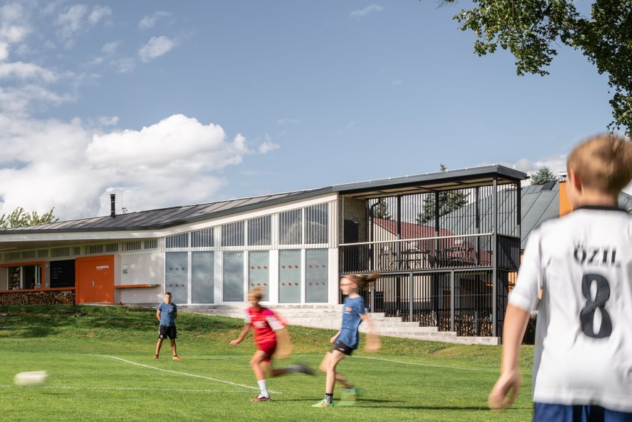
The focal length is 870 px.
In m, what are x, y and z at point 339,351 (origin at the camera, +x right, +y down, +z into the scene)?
(0.29, 1.85, 11.58)

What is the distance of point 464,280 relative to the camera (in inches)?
1345

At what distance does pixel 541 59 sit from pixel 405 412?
14386 millimetres

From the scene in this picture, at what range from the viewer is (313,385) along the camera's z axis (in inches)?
594

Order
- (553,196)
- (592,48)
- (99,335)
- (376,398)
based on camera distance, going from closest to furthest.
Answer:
(376,398) → (592,48) → (99,335) → (553,196)

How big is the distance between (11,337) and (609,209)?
94.4 feet

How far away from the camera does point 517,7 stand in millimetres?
21311

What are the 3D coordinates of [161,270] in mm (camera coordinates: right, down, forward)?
(-7087, 2700, 39042)

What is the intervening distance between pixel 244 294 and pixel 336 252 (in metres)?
4.61

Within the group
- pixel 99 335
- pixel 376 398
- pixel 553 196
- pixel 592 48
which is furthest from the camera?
pixel 553 196

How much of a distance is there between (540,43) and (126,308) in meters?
21.8

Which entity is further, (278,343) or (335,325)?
(335,325)

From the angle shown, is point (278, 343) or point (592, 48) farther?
point (592, 48)

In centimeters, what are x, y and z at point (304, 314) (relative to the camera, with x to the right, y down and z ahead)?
(-54, 435, 3682)

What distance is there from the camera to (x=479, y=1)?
22977 mm

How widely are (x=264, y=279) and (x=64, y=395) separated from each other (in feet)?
85.4

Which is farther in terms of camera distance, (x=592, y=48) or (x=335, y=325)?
(x=335, y=325)

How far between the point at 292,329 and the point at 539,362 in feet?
103

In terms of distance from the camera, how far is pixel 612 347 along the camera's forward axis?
145 inches

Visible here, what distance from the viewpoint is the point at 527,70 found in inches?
917

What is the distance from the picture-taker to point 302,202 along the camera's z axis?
3723 cm

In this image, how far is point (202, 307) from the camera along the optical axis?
38275 mm

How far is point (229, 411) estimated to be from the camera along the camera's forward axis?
10616 mm
